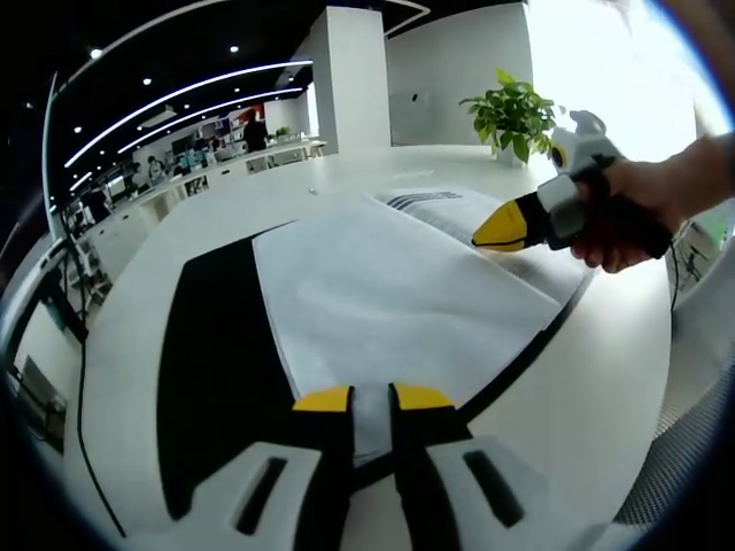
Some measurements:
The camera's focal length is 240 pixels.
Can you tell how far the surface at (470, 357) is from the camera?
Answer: Around 0.13 meters.
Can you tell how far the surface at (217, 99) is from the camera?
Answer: Around 4.02 meters.
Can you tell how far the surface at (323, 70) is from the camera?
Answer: Around 2.08 meters.
